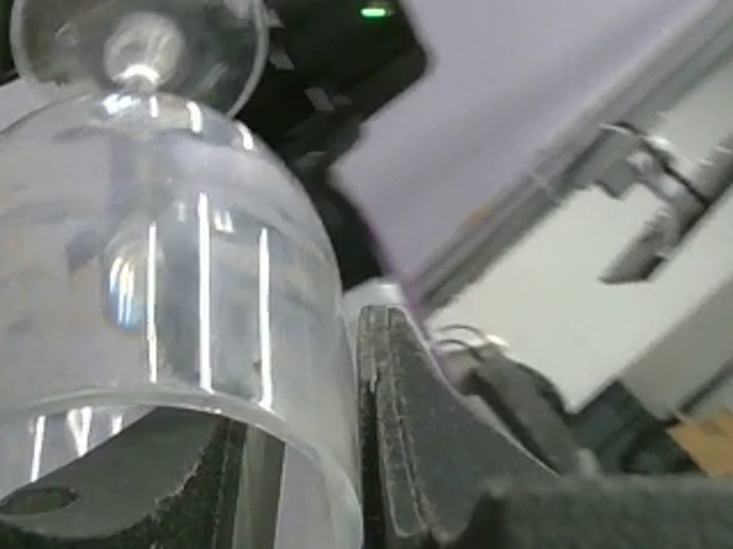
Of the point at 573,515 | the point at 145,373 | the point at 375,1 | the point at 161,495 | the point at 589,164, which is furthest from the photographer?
the point at 589,164

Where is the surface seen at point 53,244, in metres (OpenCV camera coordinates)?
(-0.042, -0.004, 0.121)

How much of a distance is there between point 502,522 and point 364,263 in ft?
1.33

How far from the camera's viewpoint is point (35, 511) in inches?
2.78

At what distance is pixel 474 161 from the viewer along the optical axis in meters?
0.80

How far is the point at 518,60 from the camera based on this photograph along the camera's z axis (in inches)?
29.86

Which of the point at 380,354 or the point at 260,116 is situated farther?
the point at 260,116

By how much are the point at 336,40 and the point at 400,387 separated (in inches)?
12.98

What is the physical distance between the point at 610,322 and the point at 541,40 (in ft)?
7.83

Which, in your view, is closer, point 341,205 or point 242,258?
point 242,258

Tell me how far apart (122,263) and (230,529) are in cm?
4.7

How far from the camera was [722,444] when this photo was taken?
279.2 cm

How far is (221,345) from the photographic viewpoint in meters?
0.11

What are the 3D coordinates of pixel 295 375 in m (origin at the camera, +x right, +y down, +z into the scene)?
(-0.009, 0.013, 0.116)

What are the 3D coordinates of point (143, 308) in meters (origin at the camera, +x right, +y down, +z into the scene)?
(-0.028, 0.004, 0.114)

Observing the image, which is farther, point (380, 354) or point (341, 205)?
point (341, 205)

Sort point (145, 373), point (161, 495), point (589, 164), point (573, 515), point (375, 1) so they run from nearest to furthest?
point (573, 515) < point (161, 495) < point (145, 373) < point (375, 1) < point (589, 164)

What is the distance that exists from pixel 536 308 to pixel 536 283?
0.370 ft

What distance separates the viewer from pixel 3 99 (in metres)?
0.69

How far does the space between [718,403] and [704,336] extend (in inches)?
8.43

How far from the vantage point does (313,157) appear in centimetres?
42.5

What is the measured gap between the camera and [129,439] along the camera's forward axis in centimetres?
9.1

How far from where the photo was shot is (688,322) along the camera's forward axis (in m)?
2.87
